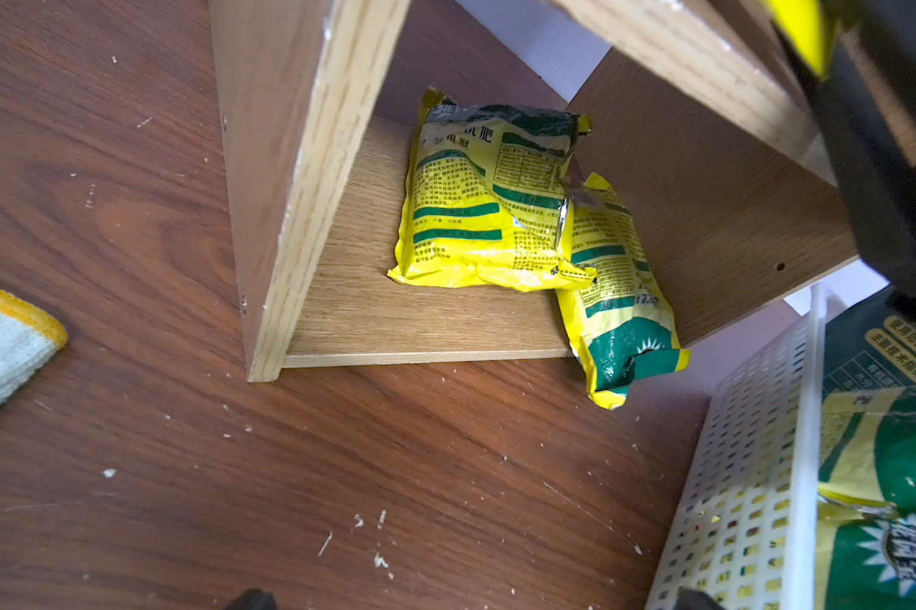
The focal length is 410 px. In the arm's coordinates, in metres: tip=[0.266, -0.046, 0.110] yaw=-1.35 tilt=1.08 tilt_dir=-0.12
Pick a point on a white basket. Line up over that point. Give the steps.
White basket: pixel (740, 548)
Going straight down, the gripper lands at: (340, 591)
Gap right in the image ≈ 0.163 m
Gap up in the image ≈ 0.017 m
Image right, in the arm's axes = (cos(yaw), sin(yaw)) = (cos(-1.35), sin(-1.35)) = (0.219, -0.976)
Image up, in the arm's axes = (-sin(yaw), cos(yaw)) = (0.976, 0.219)
Move = gap right · image right + gap up · image up = 0.163 · (0.219, -0.976) + 0.017 · (0.976, 0.219) = (0.052, -0.155) m
New position = tip + move = (0.266, -0.046) + (0.052, -0.155) = (0.318, -0.201) m
Length of the move = √(0.052² + (-0.155)²) = 0.163 m
Already lined up (within 0.02 m)? 0.163 ≥ 0.02, so no
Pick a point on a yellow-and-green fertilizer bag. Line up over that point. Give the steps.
Yellow-and-green fertilizer bag: pixel (487, 206)
Going straight down, the gripper lands at: (340, 591)
Gap right in the image ≈ 0.033 m
Gap up in the image ≈ 0.167 m
Image right, in the arm's axes = (cos(yaw), sin(yaw)) = (cos(-1.35), sin(-1.35)) = (0.219, -0.976)
Image up, in the arm's axes = (-sin(yaw), cos(yaw)) = (0.976, 0.219)
Move = gap right · image right + gap up · image up = 0.033 · (0.219, -0.976) + 0.167 · (0.976, 0.219) = (0.170, 0.004) m
New position = tip + move = (0.266, -0.046) + (0.170, 0.004) = (0.436, -0.042) m
Length of the move = √(0.170² + 0.004²) = 0.170 m
Already lined up (within 0.02 m)? 0.170 ≥ 0.02, so no
